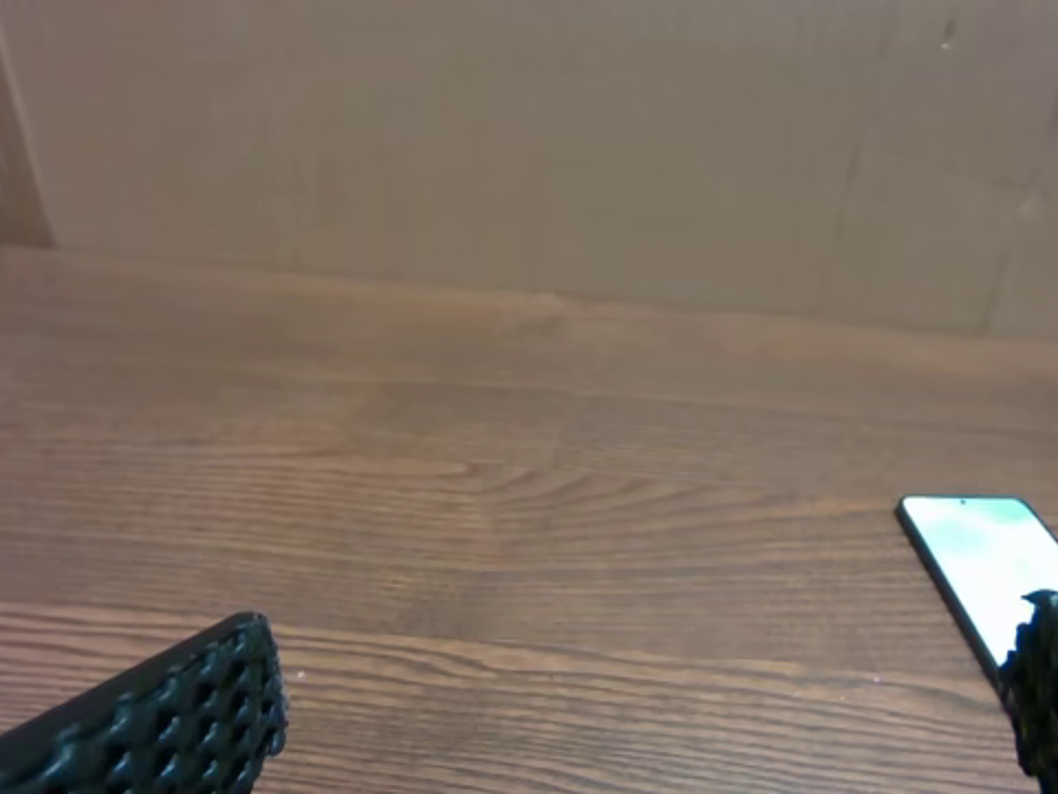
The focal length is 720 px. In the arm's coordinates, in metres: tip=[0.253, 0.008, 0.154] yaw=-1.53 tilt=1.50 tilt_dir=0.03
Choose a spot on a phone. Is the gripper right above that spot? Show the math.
Phone: pixel (992, 554)
Going straight down, the gripper lands: below the picture
Gap right in the picture ≈ 0.202 m
Gap up in the picture ≈ 0.206 m
Picture right, in the arm's axes = (cos(yaw), sin(yaw)) = (cos(-1.53), sin(-1.53)) = (0.041, -0.999)
Picture up, in the arm's axes = (-sin(yaw), cos(yaw)) = (0.999, 0.041)
Move = gap right × picture right + gap up × picture up = 0.202 × (0.041, -0.999) + 0.206 × (0.999, 0.041) = (0.214, -0.193) m
New position = tip + move = (0.253, 0.008) + (0.214, -0.193) = (0.467, -0.185) m
Distance to move = √(0.214² + (-0.193)²) = 0.288 m
Lined up (within 0.02 m)? 0.288 ≥ 0.02, so no
